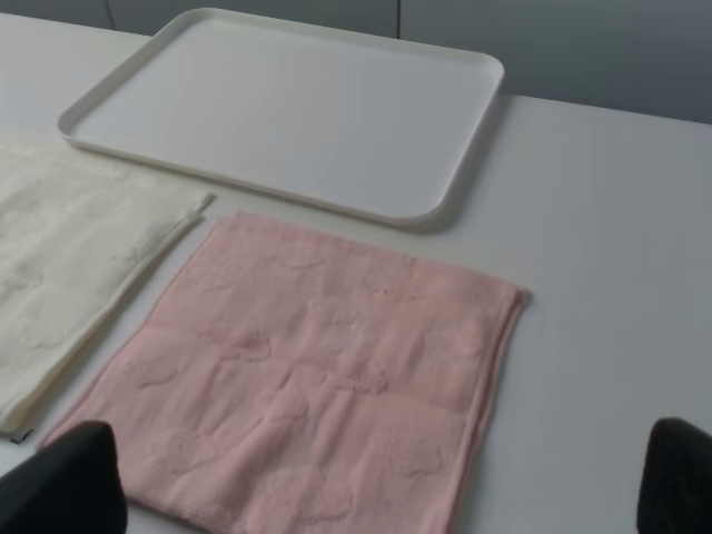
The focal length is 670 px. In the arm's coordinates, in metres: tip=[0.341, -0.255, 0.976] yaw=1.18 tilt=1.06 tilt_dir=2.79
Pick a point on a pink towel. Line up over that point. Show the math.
Pink towel: at (303, 388)
Where the gripper would land: below the picture
Gap right in the picture: about -0.056 m
Gap up in the picture: about 0.159 m
Picture right, in the arm's axes = (cos(yaw), sin(yaw)) = (cos(1.18), sin(1.18)) = (0.381, 0.925)
Picture up, in the arm's axes = (-sin(yaw), cos(yaw)) = (-0.925, 0.381)
Move = gap right * picture right + gap up * picture up = -0.056 * (0.381, 0.925) + 0.159 * (-0.925, 0.381) = (-0.168, 0.009) m
Target = tip + move = (0.341, -0.255) + (-0.168, 0.009) = (0.173, -0.246) m
Length of the move = sqrt((-0.168)^2 + 0.009^2) = 0.168 m
Lined up already (within 0.02 m)? 0.168 >= 0.02, so no
